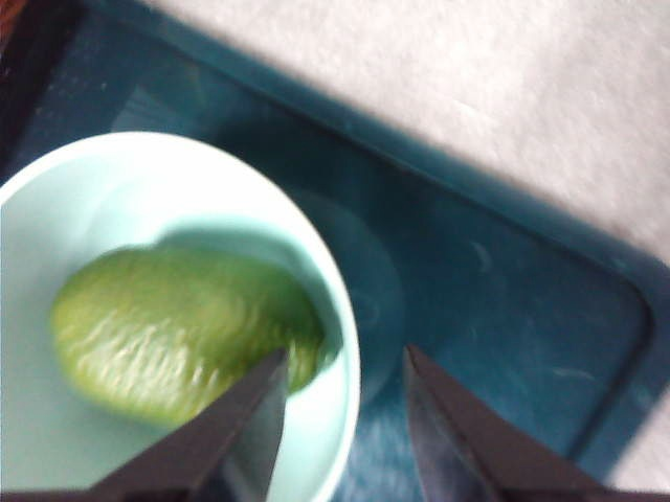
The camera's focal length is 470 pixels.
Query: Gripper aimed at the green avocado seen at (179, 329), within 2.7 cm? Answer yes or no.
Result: no
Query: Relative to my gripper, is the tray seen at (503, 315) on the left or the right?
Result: right
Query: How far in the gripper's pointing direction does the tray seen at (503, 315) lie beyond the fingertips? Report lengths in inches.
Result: 1.5 in
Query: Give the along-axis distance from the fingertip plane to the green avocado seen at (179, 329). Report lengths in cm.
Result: 0.9 cm
